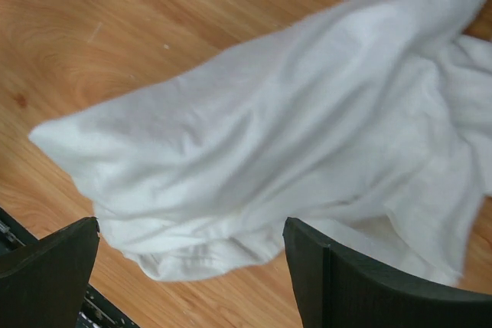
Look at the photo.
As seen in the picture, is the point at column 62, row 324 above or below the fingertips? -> below
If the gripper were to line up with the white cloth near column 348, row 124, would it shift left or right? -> right
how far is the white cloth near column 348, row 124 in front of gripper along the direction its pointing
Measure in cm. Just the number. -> 6.4
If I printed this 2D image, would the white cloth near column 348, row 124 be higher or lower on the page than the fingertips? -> higher
